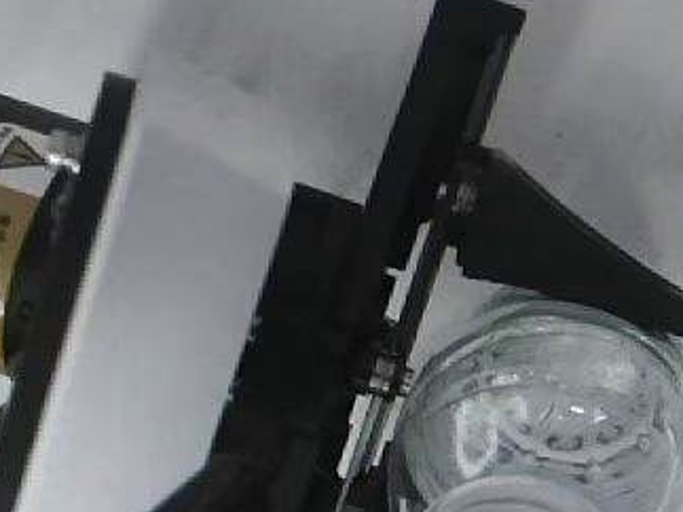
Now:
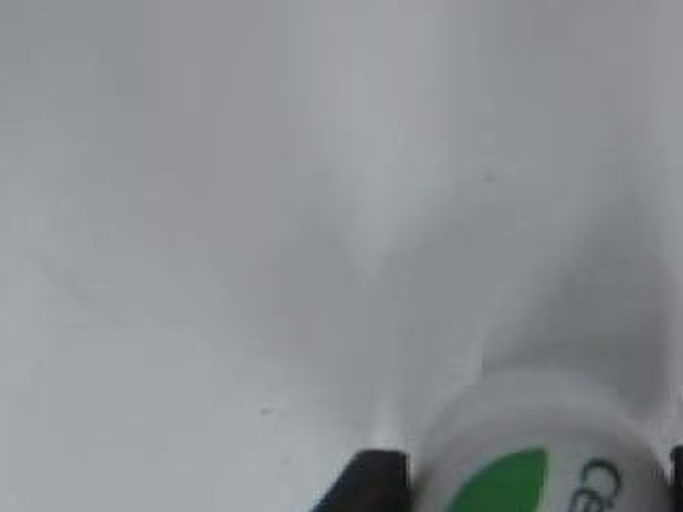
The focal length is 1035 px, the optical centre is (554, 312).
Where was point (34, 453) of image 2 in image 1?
out of view
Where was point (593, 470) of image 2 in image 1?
moved
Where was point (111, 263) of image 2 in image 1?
out of view
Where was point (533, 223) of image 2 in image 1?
out of view
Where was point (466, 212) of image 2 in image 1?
out of view
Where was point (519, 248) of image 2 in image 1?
out of view
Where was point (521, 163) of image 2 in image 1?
out of view
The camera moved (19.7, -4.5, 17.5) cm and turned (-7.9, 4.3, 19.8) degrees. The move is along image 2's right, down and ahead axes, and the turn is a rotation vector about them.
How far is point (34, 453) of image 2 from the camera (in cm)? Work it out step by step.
Same point in image 1: out of view, so can't triangulate
Estimated depth ≈ 12.4 cm
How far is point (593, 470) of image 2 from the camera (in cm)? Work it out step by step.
Same point in image 1: it moved, so can't triangulate
Estimated depth ≈ 10.8 cm
